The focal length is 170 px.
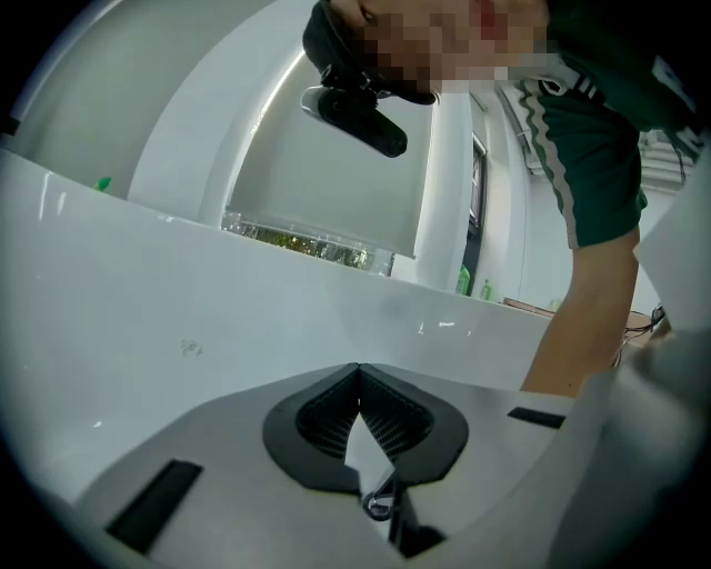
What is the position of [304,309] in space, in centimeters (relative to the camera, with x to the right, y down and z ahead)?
(-9.1, 4.3, 27.8)

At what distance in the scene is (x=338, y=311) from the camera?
0.304 metres

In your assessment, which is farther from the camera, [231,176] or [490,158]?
[490,158]

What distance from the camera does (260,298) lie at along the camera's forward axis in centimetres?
24.5

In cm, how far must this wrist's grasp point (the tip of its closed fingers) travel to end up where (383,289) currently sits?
23.4

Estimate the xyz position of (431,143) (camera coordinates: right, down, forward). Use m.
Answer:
(0.395, -0.758, 0.701)

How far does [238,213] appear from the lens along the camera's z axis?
15.86 inches

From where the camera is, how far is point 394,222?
2.263 ft

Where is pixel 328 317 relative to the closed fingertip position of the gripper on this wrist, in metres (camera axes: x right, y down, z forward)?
(-0.062, 0.006, 0.188)

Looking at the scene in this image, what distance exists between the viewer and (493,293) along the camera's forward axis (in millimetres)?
1087

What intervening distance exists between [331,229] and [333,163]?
0.805ft

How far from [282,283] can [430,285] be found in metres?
0.654

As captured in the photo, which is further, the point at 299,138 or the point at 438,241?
the point at 438,241

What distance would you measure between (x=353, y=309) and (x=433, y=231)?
24.33 inches

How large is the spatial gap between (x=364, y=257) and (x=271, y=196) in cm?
59.8

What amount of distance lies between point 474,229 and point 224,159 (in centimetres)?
155.8

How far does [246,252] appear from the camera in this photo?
0.229 meters

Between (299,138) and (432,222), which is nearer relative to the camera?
(299,138)

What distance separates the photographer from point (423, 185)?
734 millimetres

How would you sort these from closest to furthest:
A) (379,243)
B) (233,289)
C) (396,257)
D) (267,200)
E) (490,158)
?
(233,289), (267,200), (379,243), (396,257), (490,158)

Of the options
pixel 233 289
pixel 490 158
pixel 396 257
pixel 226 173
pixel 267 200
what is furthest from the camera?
pixel 490 158

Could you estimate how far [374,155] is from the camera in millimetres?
585

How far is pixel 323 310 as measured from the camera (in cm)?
29.3

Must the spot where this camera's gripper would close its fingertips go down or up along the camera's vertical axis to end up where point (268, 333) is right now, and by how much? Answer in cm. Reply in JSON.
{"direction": "down", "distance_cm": 3.0}

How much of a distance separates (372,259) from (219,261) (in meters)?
0.817

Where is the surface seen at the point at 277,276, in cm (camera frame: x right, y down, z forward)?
(-12.9, -1.4, 25.4)

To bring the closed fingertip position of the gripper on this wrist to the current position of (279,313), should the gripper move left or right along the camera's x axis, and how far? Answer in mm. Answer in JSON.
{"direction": "left", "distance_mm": 138}
